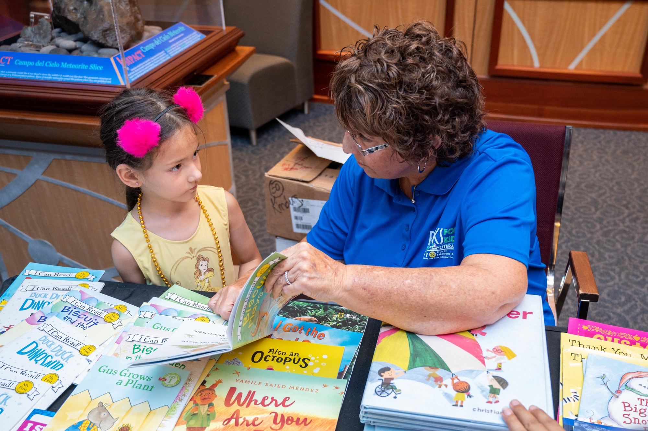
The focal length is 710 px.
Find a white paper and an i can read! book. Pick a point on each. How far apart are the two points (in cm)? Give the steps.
White paper: at (318, 145), depth ≈ 151.9 cm
I can read! book: at (174, 312), depth ≈ 102.0 cm
Gap across the image ≈ 35.3 cm
Depth gap = 151.9 − 102.0 = 49.9 cm
Straight-line distance = √(gap across the image² + depth gap²) = √(35.3² + 49.9²) = 61.1 cm
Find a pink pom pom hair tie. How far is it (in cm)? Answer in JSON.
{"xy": [150, 129], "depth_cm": 111.4}
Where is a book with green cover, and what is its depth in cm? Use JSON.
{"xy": [237, 327], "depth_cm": 90.8}
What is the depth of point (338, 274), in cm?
95.2
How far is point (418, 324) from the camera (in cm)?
93.1
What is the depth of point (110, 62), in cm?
146.8
